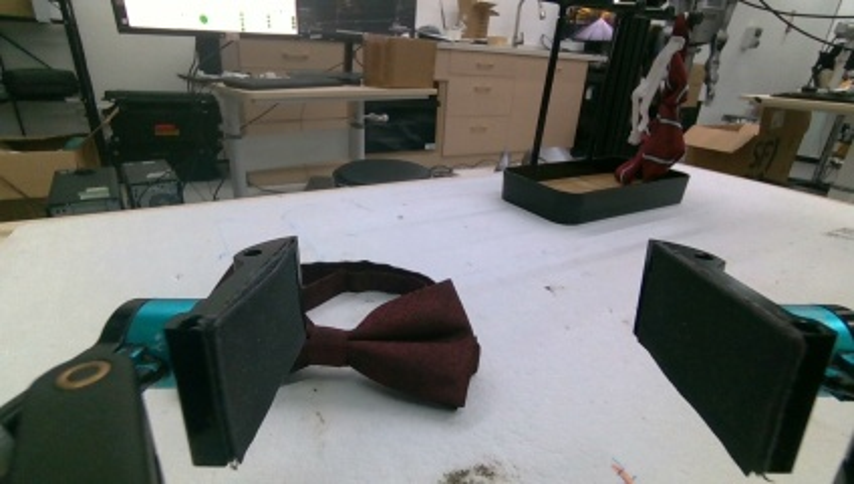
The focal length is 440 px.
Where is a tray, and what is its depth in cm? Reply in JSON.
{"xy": [585, 204], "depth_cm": 38.7}
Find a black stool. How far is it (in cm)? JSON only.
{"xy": [363, 172], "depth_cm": 135.7}
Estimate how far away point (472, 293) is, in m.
0.269
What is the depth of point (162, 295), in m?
0.248
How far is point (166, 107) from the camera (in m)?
2.224
